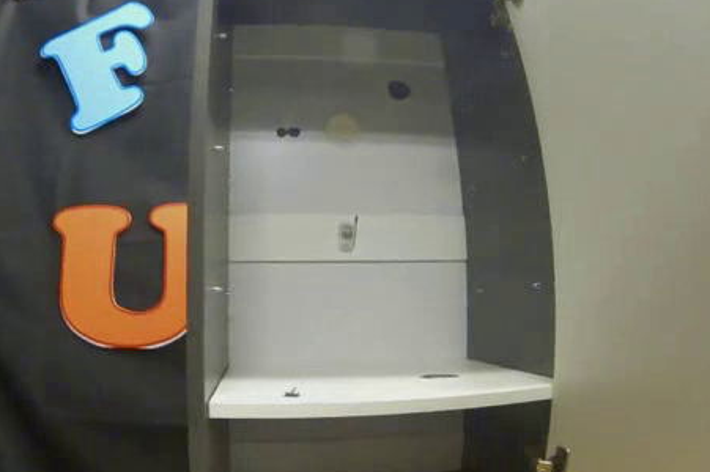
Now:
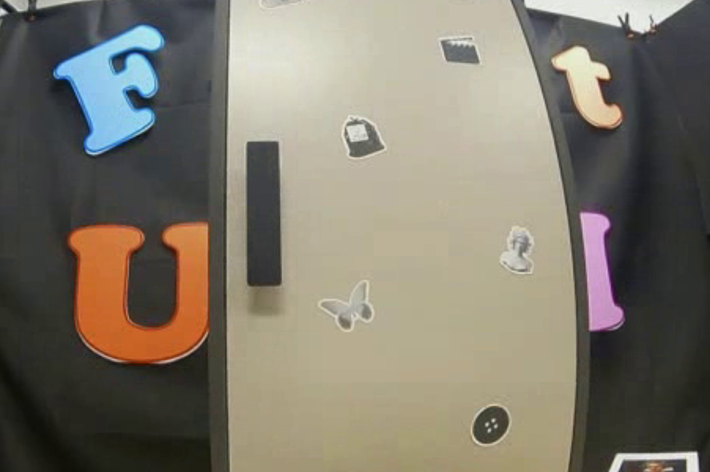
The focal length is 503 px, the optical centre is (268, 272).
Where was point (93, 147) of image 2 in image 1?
[80, 126]
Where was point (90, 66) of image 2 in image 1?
[78, 44]
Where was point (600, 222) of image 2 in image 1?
hidden
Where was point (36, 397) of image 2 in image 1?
[21, 383]
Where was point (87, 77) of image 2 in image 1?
[74, 55]
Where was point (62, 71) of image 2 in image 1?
[49, 49]
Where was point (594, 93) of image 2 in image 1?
hidden
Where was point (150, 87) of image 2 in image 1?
[138, 64]
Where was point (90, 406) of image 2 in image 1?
[75, 393]
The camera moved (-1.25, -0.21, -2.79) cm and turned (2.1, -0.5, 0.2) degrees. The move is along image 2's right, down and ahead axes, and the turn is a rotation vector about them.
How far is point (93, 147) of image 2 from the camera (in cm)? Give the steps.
In image 1: (80, 126)
Lens distortion: too large to triangulate
Depth by eye: about 97.9 cm
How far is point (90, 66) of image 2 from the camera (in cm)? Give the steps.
In image 1: (78, 44)
Lens distortion: too large to triangulate
Depth by eye: about 101.1 cm
